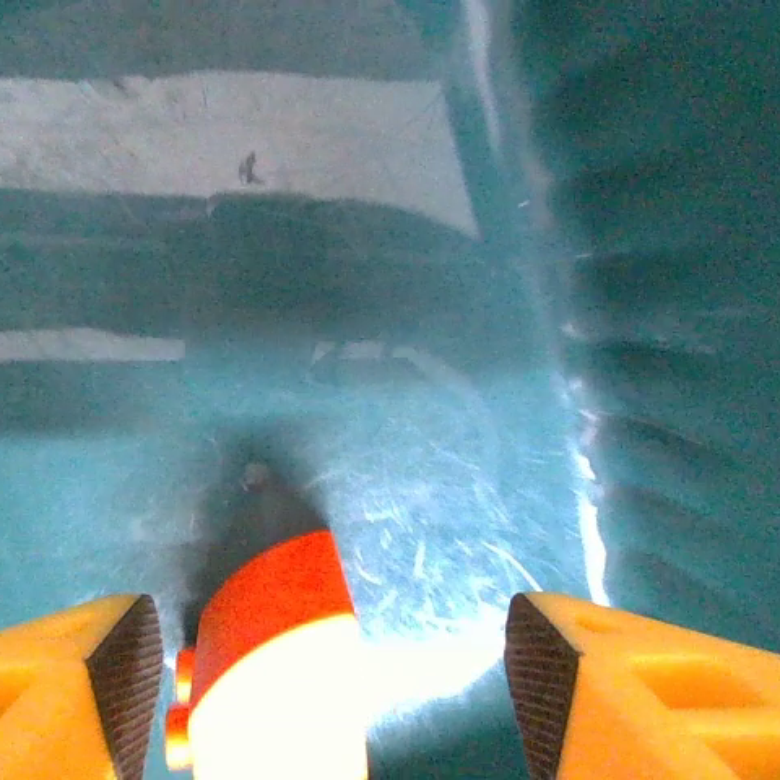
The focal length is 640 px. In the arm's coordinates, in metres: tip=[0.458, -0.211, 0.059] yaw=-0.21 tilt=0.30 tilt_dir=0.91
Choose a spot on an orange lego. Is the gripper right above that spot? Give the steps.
Orange lego: pixel (275, 626)
Where the gripper would land: (320, 577)
Gap right in the picture: about -0.008 m
Gap up in the picture: about -0.006 m
Picture right, in the arm's axes = (cos(yaw), sin(yaw)) = (cos(-0.21), sin(-0.21)) = (0.978, -0.208)
Picture up, in the arm's axes = (-sin(yaw), cos(yaw)) = (0.208, 0.978)
Move = gap right * picture right + gap up * picture up = -0.008 * (0.978, -0.208) + (-0.006) * (0.208, 0.978) = (-0.009, -0.004) m
Target = tip + move = (0.458, -0.211) + (-0.009, -0.004) = (0.449, -0.215) m
Distance to move = sqrt((-0.009)^2 + (-0.004)^2) = 0.010 m
Lined up (within 0.02 m)? 0.010 < 0.02, so yes
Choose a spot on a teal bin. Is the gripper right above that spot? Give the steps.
Teal bin: pixel (673, 325)
Where the gripper would land: (320, 577)
Gap right in the picture: about 0.058 m
Gap up in the picture: about 0.042 m
Picture right, in the arm's axes = (cos(yaw), sin(yaw)) = (cos(-0.21), sin(-0.21)) = (0.978, -0.208)
Picture up, in the arm's axes = (-sin(yaw), cos(yaw)) = (0.208, 0.978)
Move = gap right * picture right + gap up * picture up = 0.058 * (0.978, -0.208) + 0.042 * (0.208, 0.978) = (0.065, 0.029) m
Target = tip + move = (0.458, -0.211) + (0.065, 0.029) = (0.523, -0.182) m
Distance to move = sqrt(0.065^2 + 0.029^2) = 0.071 m
Lined up (within 0.02 m)? 0.071 >= 0.02, so no
